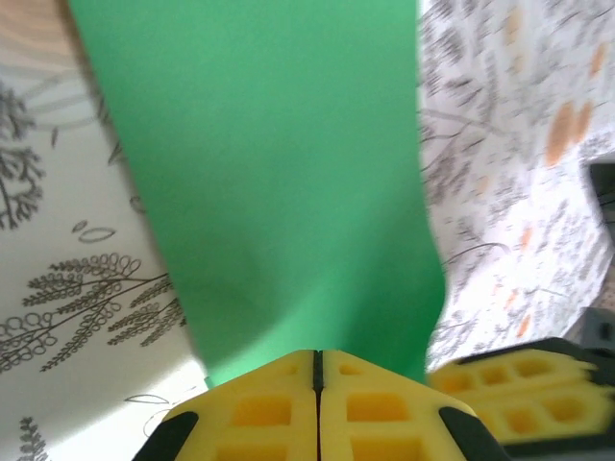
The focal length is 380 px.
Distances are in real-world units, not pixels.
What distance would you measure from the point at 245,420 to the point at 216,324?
0.03 metres

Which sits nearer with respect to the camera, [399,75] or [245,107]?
[245,107]

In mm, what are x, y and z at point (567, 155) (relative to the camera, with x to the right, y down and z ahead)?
(174, -51, 251)

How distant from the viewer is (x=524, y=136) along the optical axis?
19.3 cm

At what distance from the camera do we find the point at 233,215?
9.1 centimetres

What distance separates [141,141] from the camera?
7.3 cm

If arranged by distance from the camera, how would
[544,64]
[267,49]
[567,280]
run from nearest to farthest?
[267,49]
[544,64]
[567,280]

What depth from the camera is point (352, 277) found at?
0.12 meters

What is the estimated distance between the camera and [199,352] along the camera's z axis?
3.83 inches

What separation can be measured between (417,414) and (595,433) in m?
0.06

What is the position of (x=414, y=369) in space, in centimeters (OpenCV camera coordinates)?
(3.7, 4.9, 13.1)

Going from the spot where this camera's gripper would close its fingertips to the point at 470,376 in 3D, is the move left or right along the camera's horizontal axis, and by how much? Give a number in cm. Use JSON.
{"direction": "right", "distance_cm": 5.1}

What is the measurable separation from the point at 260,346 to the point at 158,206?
5.2 centimetres

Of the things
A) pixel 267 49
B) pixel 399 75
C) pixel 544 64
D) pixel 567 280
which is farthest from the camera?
pixel 567 280

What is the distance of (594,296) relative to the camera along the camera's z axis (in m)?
0.51

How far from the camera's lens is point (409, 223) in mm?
130

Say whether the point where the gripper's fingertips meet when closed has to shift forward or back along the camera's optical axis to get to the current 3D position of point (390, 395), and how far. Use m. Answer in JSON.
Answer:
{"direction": "back", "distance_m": 0.024}

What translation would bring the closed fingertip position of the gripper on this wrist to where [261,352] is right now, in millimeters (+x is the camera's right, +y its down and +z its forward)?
(-16, 1, 15)

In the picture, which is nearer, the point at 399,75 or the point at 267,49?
the point at 267,49

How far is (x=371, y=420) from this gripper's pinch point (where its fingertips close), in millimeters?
24

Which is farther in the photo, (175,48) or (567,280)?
(567,280)

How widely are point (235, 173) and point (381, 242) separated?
5.8 cm

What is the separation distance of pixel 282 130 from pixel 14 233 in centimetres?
5.9

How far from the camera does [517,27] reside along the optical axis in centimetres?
15.6

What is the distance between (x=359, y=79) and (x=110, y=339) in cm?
9.1

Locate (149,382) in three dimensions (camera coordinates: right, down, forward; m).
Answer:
(-0.039, 0.037, 0.090)

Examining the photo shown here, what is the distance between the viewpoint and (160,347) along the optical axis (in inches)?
3.52
